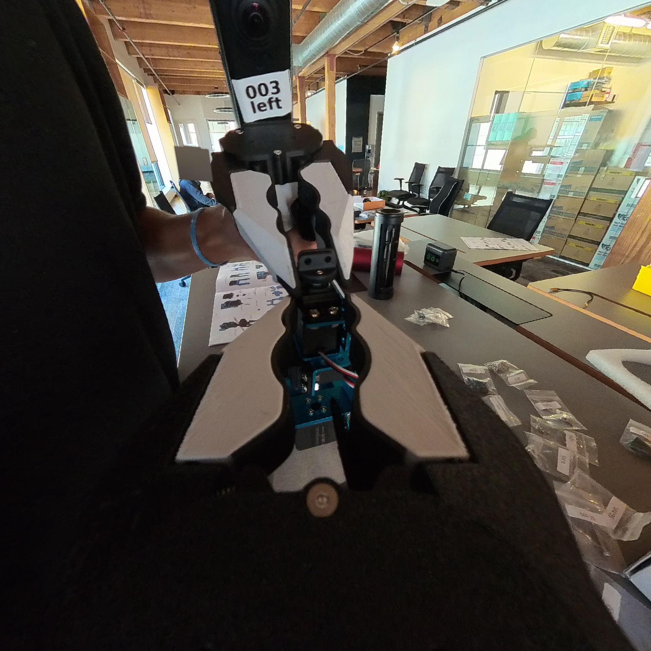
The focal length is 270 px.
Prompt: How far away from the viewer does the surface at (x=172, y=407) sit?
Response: around 0.07 m

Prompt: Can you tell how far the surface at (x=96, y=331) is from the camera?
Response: around 0.19 m

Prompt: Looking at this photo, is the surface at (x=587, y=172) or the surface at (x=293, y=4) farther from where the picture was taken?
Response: the surface at (x=293, y=4)

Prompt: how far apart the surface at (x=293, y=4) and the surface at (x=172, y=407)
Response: around 6.31 m

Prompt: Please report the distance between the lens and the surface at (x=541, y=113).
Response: around 3.62 m

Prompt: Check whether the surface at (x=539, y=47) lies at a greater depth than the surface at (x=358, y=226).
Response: yep

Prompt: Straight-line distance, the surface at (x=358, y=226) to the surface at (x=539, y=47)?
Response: around 3.44 m

